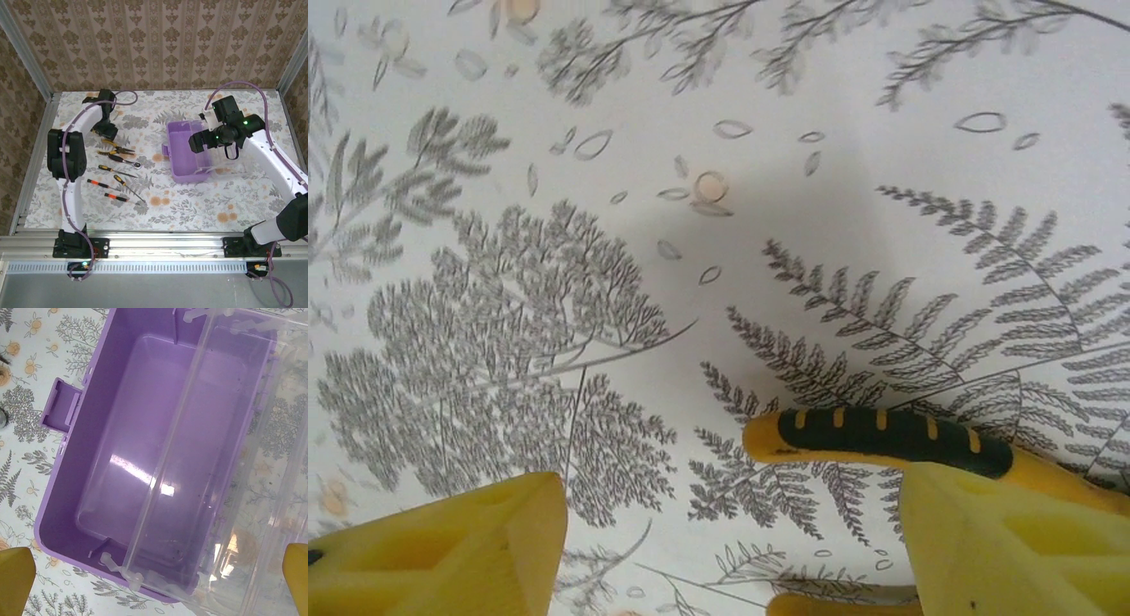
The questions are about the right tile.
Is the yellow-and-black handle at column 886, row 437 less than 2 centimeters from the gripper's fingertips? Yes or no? No
